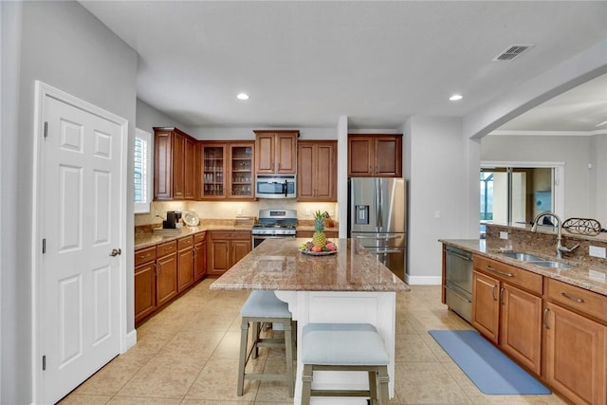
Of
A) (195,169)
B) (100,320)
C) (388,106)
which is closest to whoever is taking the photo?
(100,320)

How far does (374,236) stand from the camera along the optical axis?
4.68 m

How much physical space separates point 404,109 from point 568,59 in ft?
6.16

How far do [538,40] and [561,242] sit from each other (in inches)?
66.6

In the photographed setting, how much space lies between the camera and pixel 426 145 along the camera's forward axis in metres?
4.68

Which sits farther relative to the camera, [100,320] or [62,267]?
[100,320]

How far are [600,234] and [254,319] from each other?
9.39 ft

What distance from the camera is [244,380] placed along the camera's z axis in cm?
205

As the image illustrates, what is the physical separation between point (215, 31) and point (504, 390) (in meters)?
3.49

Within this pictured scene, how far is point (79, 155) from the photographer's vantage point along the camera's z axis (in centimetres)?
204

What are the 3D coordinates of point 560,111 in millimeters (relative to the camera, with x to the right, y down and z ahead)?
(3859, -1370, 4371)

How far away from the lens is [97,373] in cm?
225

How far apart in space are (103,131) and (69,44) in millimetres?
602

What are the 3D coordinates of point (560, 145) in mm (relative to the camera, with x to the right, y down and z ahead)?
(4963, -1101, 5621)

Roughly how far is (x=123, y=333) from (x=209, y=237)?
7.91 feet

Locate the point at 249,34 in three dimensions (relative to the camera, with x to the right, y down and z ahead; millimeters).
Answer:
(-435, -1364, 2361)

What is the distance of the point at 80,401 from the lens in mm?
1944

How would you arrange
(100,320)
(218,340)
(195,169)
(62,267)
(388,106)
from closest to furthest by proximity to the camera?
1. (62,267)
2. (100,320)
3. (218,340)
4. (388,106)
5. (195,169)

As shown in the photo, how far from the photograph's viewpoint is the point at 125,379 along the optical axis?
219 cm

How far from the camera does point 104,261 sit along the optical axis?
7.59ft

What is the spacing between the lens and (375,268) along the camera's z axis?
2.00m

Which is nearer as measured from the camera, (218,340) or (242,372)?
(242,372)

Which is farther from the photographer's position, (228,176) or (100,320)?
(228,176)
